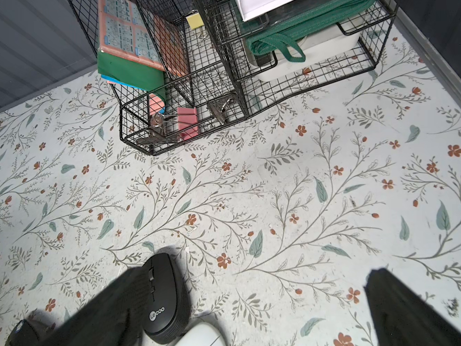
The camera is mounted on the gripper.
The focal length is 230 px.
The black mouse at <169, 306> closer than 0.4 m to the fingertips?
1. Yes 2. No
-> 1
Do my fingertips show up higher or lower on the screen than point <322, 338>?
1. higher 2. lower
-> 1
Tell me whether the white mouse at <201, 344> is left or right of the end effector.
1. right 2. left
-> 2
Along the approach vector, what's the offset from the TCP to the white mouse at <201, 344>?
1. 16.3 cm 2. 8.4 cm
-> 2
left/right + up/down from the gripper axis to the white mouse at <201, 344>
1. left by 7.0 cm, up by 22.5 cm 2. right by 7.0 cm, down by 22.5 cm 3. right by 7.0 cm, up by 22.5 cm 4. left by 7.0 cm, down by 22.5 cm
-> 4
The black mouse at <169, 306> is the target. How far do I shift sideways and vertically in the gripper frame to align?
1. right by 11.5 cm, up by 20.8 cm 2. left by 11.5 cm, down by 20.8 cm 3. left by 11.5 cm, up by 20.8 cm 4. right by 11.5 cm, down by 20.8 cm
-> 2
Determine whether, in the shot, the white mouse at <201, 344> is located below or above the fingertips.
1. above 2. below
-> 2
